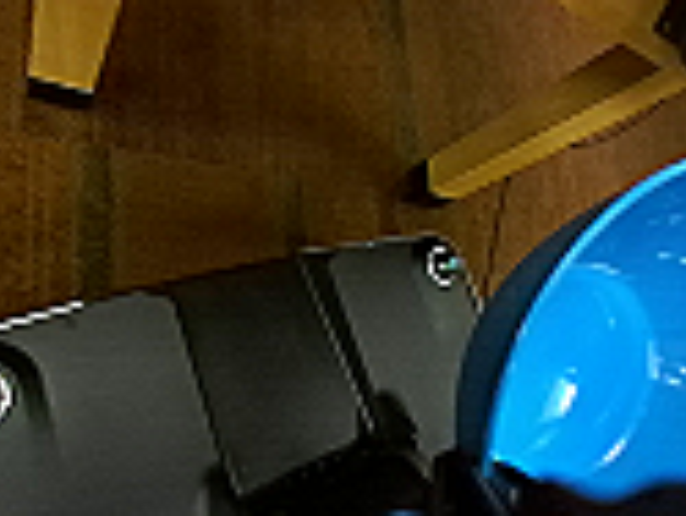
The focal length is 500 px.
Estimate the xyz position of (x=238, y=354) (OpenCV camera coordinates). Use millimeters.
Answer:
(-115, 107, 566)

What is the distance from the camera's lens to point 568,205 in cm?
144.6

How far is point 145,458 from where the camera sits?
1.538ft

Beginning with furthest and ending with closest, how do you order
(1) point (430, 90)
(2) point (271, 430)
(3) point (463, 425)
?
(1) point (430, 90)
(2) point (271, 430)
(3) point (463, 425)

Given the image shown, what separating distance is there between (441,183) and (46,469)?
83.2 centimetres

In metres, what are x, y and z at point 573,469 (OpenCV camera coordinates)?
(0.091, 0.084, 0.191)

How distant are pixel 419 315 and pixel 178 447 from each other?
0.333m

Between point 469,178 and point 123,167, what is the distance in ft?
2.064

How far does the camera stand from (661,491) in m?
0.127

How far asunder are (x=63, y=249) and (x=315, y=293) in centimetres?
36.3

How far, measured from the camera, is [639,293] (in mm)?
187

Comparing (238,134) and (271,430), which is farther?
(238,134)

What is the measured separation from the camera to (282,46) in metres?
0.993

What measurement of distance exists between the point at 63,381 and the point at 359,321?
0.311m

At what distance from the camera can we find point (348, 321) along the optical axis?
2.002ft

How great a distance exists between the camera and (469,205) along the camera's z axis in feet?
3.927

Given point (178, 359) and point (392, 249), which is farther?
point (392, 249)

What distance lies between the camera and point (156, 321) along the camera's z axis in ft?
1.664

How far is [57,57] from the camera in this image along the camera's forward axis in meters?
0.641

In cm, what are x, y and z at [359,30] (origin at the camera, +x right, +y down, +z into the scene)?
(3.8, -50.9, 111.3)

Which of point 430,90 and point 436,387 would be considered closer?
point 436,387

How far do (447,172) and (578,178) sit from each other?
0.709m

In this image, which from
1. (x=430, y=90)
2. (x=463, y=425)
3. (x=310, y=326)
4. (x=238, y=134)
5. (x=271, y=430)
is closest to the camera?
(x=463, y=425)
